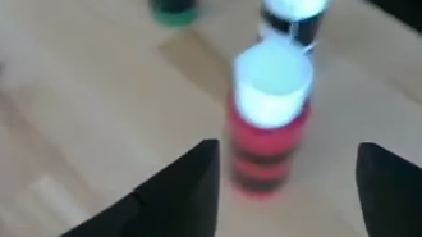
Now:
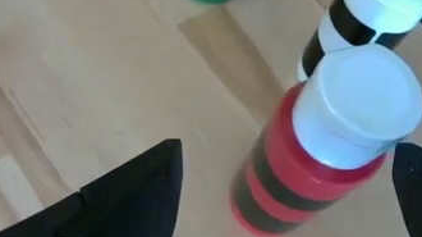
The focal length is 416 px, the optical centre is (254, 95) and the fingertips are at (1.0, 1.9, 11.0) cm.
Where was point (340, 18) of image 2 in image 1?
[268, 16]
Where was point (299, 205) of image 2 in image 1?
[269, 164]
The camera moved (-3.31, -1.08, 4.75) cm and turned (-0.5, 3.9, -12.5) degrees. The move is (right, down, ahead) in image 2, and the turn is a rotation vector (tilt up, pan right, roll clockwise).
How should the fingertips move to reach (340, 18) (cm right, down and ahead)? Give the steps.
Match in image 1: (268, 16)
Lens distortion: small
Corrected for the turn = (268, 16) rotated by (0.5, -3.9, 12.5) degrees = (257, 14)
Disparity in x = 257 − 340 = -83 px
Pixels from centre = 257 − 254 = 3 px
Depth = (focal length × move right − pixels from centre × move ahead) ÷ disparity = (416 × (-3.31) − 3 × 4.75) ÷ (-83) = (-1376.96 − 14.25) ÷ (-83) = -1391.21 ÷ (-83) = 16.8 cm
Right of the camera = (x − centre x) × depth ÷ focal length = (340 − 254) × 16.8 ÷ 416 = 3.5 cm
Down from the camera = (y − centre y) × depth ÷ focal length = (18 − 95) × 16.8 ÷ 416 = -3.1 cm
Offset = (right, down, depth) − fingertips = (3.5, -3.1, 16.8) − (1.0, 1.9, 11.0) = (2.5, -5.0, 5.8) cm
Between the fingers? no
